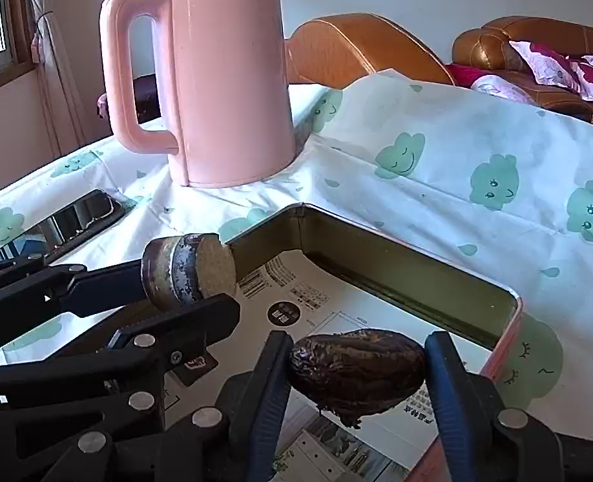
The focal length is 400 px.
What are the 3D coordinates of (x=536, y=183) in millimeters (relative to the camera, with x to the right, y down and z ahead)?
(210, -52, 301)

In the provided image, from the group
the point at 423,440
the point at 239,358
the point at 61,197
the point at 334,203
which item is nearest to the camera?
the point at 423,440

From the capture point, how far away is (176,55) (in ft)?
1.04

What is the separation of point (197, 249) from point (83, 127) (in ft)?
6.98

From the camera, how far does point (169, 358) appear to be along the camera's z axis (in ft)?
0.40

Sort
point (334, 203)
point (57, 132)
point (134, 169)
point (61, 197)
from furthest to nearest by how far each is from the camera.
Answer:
point (57, 132) → point (134, 169) → point (61, 197) → point (334, 203)

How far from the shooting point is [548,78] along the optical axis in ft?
5.92

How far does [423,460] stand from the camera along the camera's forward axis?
0.354ft

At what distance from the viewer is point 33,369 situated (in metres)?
0.09

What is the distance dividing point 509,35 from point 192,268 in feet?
8.93

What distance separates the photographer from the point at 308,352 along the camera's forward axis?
108 mm

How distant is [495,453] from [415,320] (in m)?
0.15

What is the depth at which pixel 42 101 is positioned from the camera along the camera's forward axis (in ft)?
5.39

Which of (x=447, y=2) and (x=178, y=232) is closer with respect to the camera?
(x=178, y=232)

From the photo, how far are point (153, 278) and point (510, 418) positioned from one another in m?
0.14

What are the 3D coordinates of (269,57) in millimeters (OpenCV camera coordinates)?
(-29, -169, 341)

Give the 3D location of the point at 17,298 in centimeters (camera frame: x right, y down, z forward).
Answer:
(-11.3, 2.3, 12.9)

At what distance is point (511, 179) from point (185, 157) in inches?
12.08

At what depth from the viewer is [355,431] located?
164 millimetres

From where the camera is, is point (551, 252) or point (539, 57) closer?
point (551, 252)

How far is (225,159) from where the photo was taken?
0.37 m

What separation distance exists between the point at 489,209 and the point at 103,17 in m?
0.37

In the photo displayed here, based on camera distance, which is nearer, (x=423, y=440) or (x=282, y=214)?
(x=423, y=440)
